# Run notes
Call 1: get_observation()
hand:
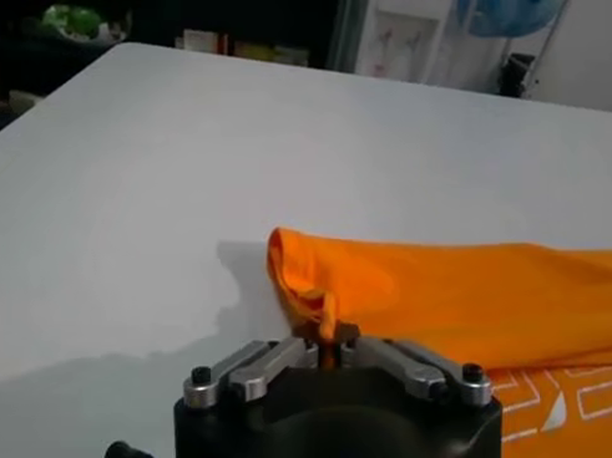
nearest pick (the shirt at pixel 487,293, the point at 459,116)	shirt at pixel 487,293
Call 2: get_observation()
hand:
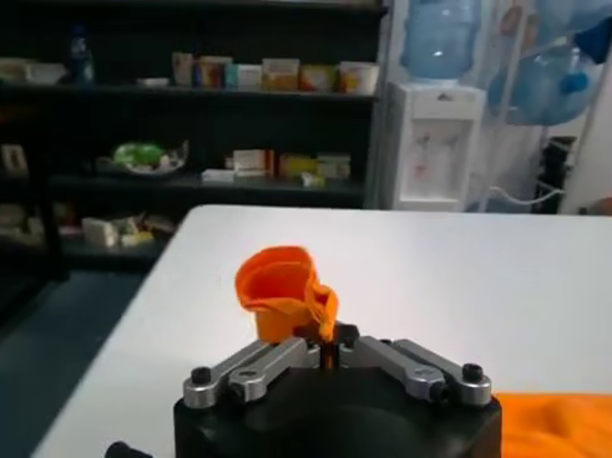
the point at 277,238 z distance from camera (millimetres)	584
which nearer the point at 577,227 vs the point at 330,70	point at 577,227
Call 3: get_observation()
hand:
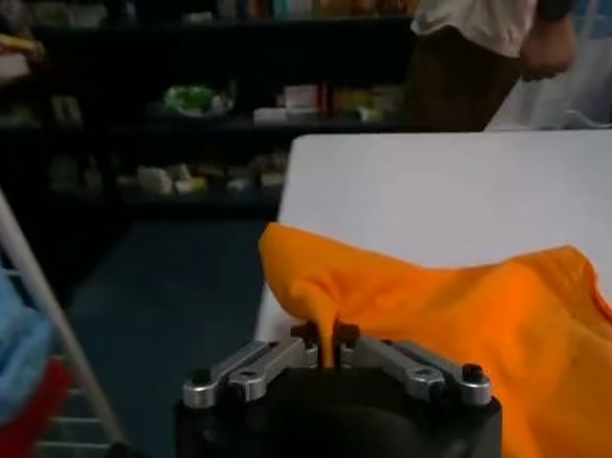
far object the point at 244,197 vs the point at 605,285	point at 244,197
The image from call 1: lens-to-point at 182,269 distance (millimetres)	239
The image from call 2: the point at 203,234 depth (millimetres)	587
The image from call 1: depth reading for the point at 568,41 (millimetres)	1889
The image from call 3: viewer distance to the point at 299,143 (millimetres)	617
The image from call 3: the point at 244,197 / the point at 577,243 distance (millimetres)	1573
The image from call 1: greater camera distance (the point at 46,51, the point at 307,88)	point at 46,51
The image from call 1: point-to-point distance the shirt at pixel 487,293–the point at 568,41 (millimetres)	2166
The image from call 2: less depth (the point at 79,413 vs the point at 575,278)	point at 79,413
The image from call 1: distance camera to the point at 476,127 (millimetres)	479
